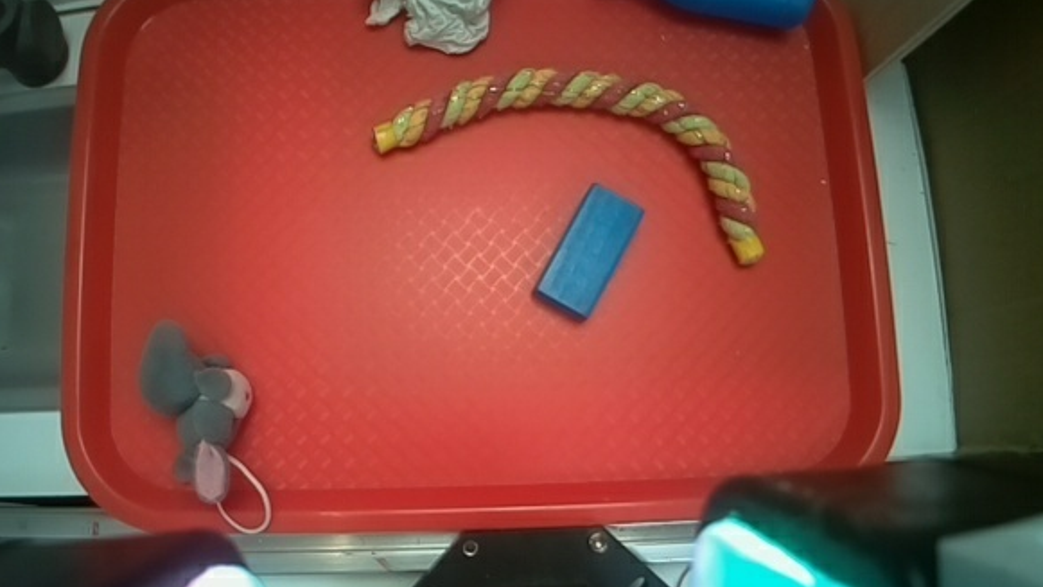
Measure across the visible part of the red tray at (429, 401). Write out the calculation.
True size ~ 40.2 cm
Edges: (71, 243), (880, 227)
Size in the image = sqrt((880 - 71)**2 + (243 - 227)**2) = 809 px
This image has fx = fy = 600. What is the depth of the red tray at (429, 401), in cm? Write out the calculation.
Distance = focal length * true size / size in the image = 600 * 40.2 / 809 = 29.8 cm
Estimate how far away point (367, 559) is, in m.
0.284
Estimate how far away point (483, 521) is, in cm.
27.4
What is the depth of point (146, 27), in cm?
30.0
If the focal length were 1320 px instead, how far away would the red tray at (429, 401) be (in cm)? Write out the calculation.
Distance = focal length * true size / size in the image = 1320 * 40.2 / 809 = 65.6 cm
